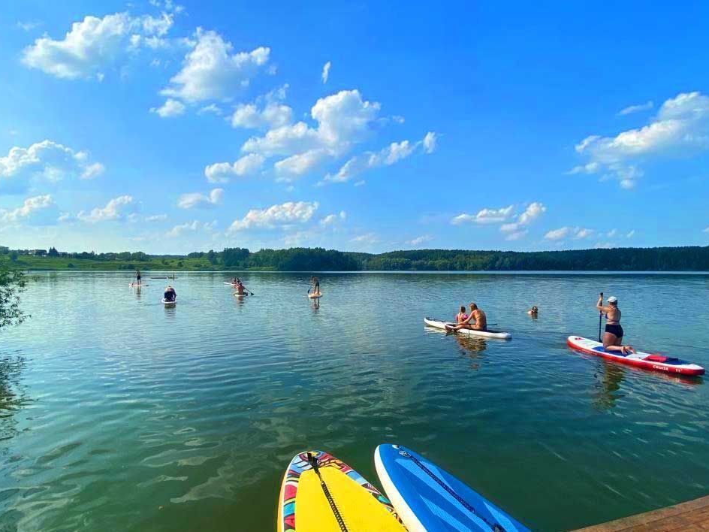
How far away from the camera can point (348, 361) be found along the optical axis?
18645 millimetres

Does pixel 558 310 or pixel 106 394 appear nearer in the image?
pixel 106 394

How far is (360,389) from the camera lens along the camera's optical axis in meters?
14.3

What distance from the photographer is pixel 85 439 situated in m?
10.2

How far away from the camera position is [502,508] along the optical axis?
7.69 m

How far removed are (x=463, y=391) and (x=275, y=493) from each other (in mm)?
8900

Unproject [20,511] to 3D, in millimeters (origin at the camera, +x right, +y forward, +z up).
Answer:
(-6589, 7177, -4854)

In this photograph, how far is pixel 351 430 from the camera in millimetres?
10773

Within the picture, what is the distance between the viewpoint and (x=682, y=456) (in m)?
9.65

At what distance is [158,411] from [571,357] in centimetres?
1969

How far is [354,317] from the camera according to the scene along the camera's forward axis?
34315 millimetres

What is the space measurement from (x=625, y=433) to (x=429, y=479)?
741cm

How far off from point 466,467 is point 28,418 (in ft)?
43.3

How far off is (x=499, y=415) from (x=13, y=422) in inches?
597

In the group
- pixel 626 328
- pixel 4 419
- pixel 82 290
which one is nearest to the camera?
pixel 4 419

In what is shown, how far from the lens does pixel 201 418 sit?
1148cm

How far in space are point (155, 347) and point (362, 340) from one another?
12244 millimetres

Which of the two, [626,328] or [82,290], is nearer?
[626,328]

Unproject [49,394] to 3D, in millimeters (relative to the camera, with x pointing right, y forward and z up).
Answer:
(-11367, 13575, -4823)

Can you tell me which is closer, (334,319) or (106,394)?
(106,394)

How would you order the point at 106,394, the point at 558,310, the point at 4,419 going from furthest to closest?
the point at 558,310
the point at 106,394
the point at 4,419

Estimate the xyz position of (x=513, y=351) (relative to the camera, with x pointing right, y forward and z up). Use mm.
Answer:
(9012, 21425, -4887)

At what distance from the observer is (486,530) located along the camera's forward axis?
5.94 meters
